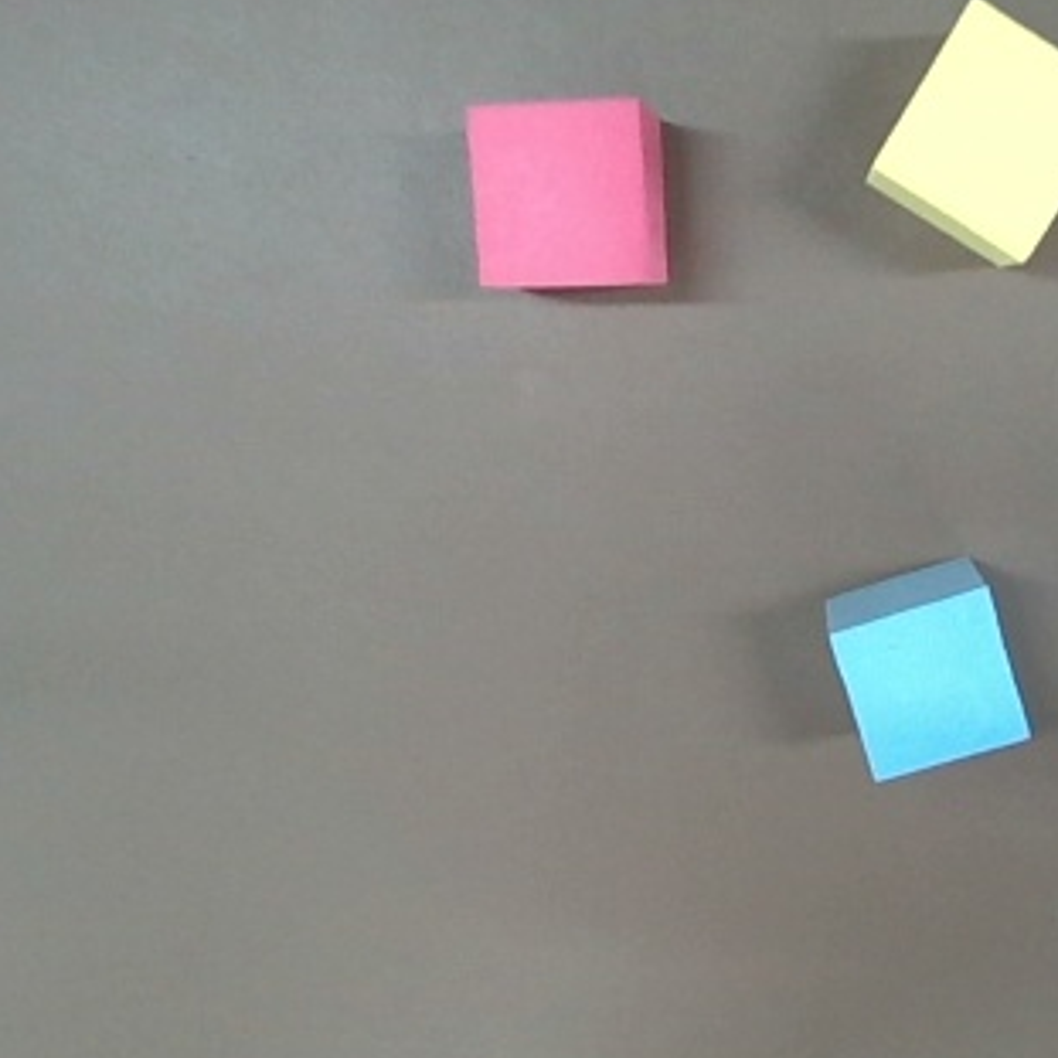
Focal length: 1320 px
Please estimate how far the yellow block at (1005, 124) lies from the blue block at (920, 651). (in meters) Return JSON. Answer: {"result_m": 0.18}
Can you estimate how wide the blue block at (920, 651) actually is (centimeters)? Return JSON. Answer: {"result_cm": 6}
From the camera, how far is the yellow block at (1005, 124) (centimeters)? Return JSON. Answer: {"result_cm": 43}
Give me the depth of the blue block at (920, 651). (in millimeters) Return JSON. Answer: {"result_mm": 476}
